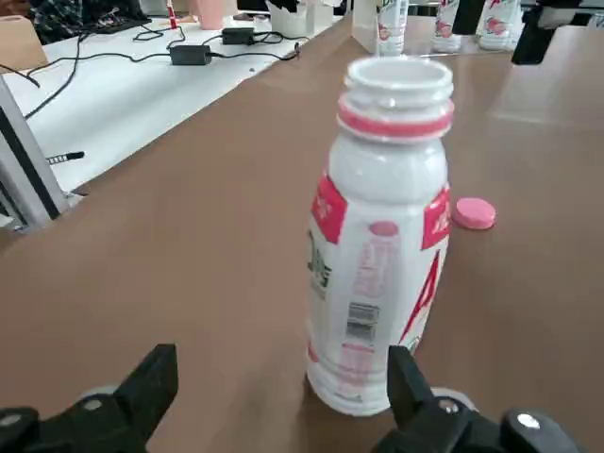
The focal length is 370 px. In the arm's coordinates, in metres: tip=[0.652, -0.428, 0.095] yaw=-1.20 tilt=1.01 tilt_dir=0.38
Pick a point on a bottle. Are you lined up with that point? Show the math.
Bottle: at (378, 244)
Spot straight below the gripper: (294, 440)
Offset right in the image ≈ 0.039 m
Offset up in the image ≈ 0.020 m
Image right, in the arm's axes = (cos(yaw), sin(yaw)) = (cos(-1.20), sin(-1.20)) = (0.362, -0.932)
Image up, in the arm's axes = (-sin(yaw), cos(yaw)) = (0.932, 0.362)
Move = offset right × image right + offset up × image up = 0.039 × (0.362, -0.932) + 0.020 × (0.932, 0.362) = (0.033, -0.029) m
New position = tip + move = (0.652, -0.428) + (0.033, -0.029) = (0.685, -0.457) m
Length of the move = √(0.033² + (-0.029)²) = 0.044 m
Lined up (within 0.02 m)? 0.044 ≥ 0.02, so no
